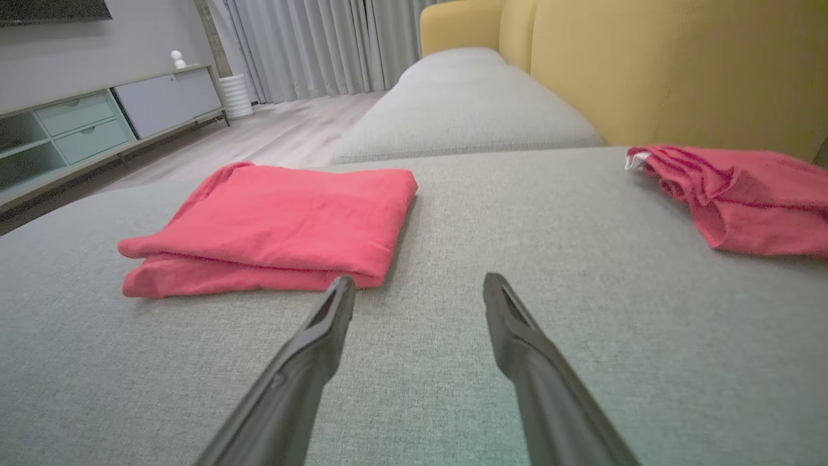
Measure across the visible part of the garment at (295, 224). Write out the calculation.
True size ≈ 19.3 cm
Opposite edges: (160, 231), (404, 220)
Size in the image = √((404 - 160)² + (231 - 220)²) = 244 px
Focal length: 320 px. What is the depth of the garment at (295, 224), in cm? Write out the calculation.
Distance from the camera = focal length × true size / size in the image = 320 × 19.3 / 244 = 25.3 cm
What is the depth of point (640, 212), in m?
0.263
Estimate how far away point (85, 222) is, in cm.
38.3
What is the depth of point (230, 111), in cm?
294.9
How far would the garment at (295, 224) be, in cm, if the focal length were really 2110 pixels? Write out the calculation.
Distance from the camera = focal length × true size / size in the image = 2110 × 19.3 / 244 = 166.9 cm
